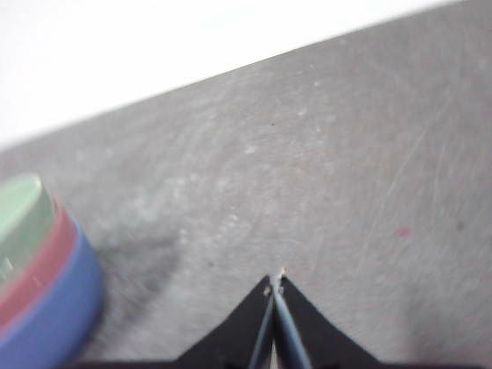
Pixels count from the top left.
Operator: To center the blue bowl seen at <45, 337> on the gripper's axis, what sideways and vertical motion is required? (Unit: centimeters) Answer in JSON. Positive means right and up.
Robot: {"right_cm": -14.9, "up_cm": -9.8}
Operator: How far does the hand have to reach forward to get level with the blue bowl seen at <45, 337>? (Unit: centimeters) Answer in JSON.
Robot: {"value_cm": 9.5}
